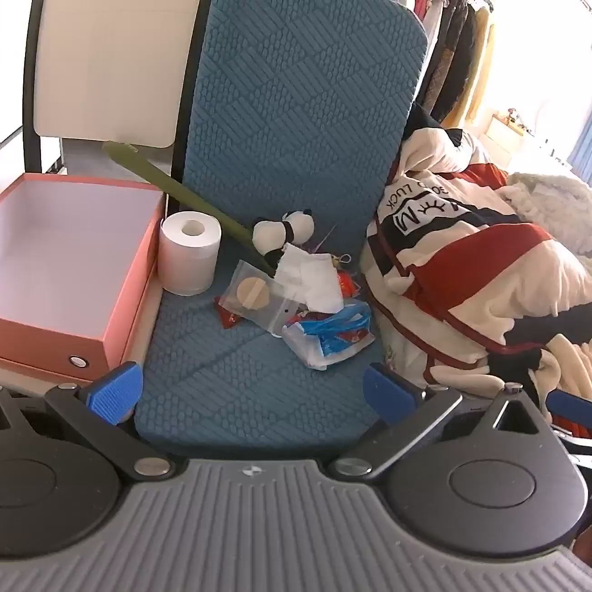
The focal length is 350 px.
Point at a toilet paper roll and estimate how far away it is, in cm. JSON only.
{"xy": [190, 235], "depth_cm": 54.0}
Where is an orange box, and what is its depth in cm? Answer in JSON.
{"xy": [40, 284], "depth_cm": 49.2}
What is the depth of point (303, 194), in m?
0.59
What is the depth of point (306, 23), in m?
0.40
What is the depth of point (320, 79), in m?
0.46
